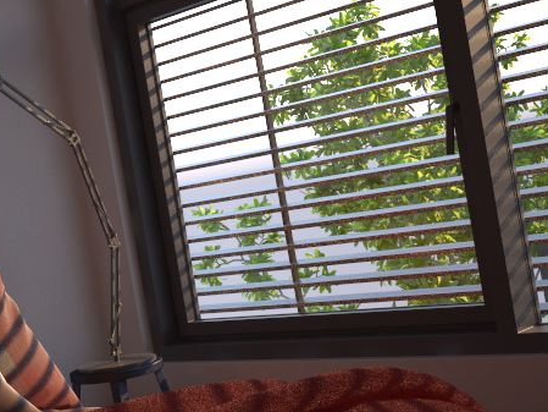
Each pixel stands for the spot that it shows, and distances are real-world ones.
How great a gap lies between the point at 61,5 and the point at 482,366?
216 centimetres

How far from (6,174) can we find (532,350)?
1.99m

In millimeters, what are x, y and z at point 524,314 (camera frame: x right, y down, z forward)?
(731, 321, 3298)

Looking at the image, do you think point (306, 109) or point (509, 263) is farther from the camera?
point (306, 109)

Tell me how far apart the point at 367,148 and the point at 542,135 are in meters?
0.60

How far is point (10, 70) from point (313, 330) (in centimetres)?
151

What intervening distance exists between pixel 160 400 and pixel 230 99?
1.93 meters

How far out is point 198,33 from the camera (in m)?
4.04

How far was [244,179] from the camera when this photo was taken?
3.99m

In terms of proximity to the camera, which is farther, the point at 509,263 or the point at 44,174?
the point at 44,174

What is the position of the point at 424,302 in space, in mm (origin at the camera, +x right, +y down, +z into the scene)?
(481, 313, 3581)

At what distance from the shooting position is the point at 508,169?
333cm

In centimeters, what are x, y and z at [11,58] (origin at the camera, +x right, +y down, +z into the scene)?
(-101, -57, 408)

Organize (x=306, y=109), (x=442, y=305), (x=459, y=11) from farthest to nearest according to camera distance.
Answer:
1. (x=306, y=109)
2. (x=442, y=305)
3. (x=459, y=11)

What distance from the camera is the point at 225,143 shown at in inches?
159

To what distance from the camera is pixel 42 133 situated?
4159 mm

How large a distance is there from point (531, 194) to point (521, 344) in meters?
0.44

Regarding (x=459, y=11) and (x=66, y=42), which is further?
(x=66, y=42)

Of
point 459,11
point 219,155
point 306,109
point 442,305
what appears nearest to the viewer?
point 459,11

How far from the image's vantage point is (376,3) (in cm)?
356

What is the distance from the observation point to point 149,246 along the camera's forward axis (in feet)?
13.7

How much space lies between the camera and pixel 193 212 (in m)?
4.17

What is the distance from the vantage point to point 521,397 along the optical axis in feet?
10.5
